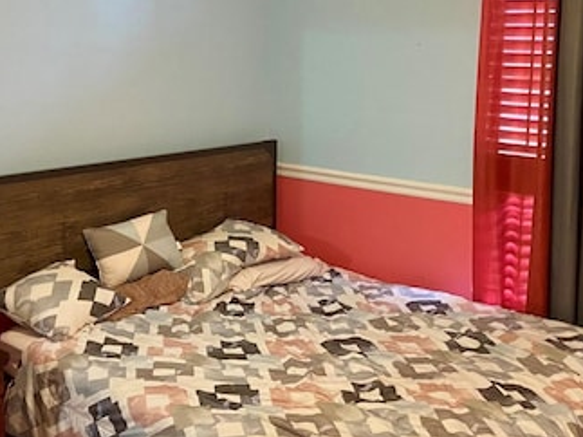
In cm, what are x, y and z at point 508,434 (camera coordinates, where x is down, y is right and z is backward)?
(57, 57, -225)

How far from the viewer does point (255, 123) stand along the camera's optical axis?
4.03 metres

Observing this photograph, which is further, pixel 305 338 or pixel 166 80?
pixel 166 80

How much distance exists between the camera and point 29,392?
9.34ft

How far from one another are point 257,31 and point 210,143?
592 mm

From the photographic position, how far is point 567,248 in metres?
3.05

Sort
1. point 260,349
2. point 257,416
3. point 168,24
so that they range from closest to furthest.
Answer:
point 257,416 < point 260,349 < point 168,24

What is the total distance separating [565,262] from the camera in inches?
121

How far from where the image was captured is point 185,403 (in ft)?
8.05

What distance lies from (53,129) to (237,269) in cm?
92

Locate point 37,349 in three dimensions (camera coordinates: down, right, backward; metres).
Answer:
(0.44, -0.85, -2.87)

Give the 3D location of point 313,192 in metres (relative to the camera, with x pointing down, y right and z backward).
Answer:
(-0.13, 0.10, -4.02)

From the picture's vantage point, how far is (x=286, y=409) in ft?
7.95

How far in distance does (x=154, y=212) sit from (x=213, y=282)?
45 cm

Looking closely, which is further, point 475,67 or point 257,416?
point 475,67

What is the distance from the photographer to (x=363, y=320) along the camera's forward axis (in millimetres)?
3131

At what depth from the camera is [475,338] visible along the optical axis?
2922 millimetres

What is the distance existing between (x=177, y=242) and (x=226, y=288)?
361 mm

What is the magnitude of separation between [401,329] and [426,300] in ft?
0.98

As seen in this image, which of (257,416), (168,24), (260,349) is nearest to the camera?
(257,416)

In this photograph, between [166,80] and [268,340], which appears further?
[166,80]

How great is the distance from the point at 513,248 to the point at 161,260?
54.0 inches

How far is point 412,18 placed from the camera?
138 inches
